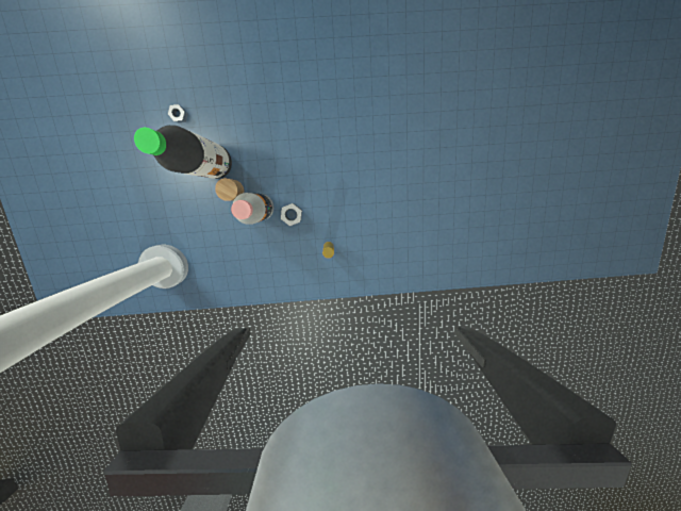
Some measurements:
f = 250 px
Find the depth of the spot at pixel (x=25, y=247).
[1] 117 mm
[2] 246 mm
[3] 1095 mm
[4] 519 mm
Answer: 4
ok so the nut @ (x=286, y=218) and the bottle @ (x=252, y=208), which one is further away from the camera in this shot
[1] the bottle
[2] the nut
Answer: 2
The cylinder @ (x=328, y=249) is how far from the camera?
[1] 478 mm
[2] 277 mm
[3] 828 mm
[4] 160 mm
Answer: 1
